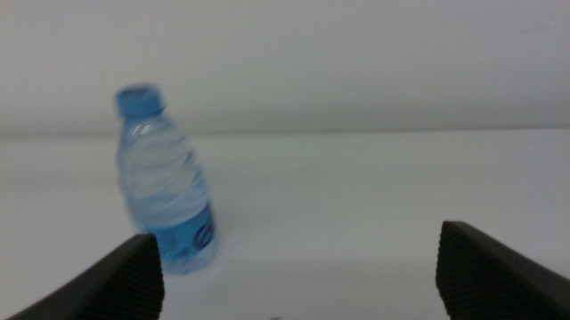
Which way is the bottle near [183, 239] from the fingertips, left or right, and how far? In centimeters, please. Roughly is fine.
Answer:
9 centimeters to the left, more or less.
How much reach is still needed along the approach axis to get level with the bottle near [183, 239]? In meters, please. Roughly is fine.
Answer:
The bottle near [183, 239]: 0.18 meters.
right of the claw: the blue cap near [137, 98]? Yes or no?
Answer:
no
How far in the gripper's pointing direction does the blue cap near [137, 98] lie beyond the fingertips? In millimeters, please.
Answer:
Close to 195 millimeters.
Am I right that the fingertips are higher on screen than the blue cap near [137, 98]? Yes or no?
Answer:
No.
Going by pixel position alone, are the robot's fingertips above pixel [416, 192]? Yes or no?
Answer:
No.
